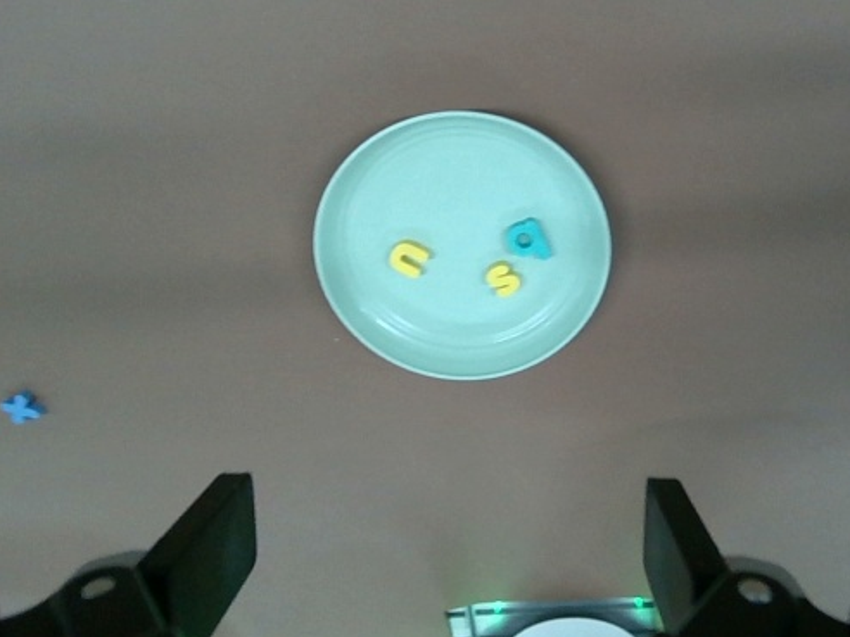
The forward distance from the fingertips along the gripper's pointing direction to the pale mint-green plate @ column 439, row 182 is 298 millimeters.
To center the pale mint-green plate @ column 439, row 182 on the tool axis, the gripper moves 27 millimeters left and 71 millimeters up.
